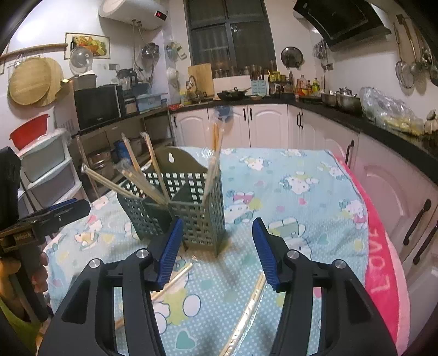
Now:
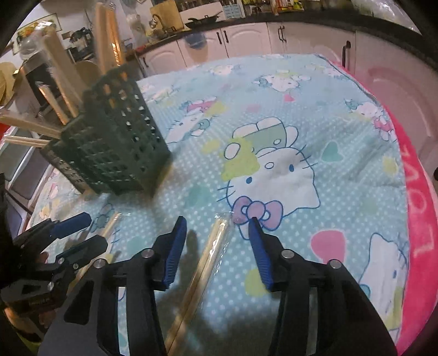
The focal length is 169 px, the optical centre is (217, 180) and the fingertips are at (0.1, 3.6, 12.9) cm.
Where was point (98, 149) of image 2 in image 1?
[196, 223]
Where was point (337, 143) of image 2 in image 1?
[327, 234]
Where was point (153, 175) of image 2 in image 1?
[219, 244]
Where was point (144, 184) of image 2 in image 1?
[215, 249]
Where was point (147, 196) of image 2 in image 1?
[213, 255]
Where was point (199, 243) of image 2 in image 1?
[251, 284]
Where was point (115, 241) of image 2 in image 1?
[189, 280]
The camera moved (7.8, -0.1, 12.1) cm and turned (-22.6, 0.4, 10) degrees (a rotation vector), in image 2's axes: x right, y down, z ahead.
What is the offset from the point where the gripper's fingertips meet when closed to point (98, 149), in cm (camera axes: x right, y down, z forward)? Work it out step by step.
Same point in image 1: (196, 223)
Lens distortion: too large to triangulate
Estimated depth ~ 12.3 cm
Right of the camera ~ -10.7 cm
Down from the camera ~ -2.8 cm
Offset = (right, down, depth) - fingertips = (-10.7, -2.8, 12.3) - (0.1, 3.6, 12.9) = (-10.8, -6.4, -0.6) cm
Would the fingertips close on that exact spot? no
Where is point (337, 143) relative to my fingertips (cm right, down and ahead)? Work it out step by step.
Same point in image 1: (327, 234)
Lens distortion: too large to triangulate
Estimated depth ~ 14.0 cm
Right of the camera ~ 12.5 cm
Down from the camera ~ -3.9 cm
Offset = (right, down, depth) - fingertips = (12.5, -3.9, 14.0) - (0.1, 3.6, 12.9) = (12.4, -7.5, 1.1) cm
Would the fingertips close on that exact spot? no
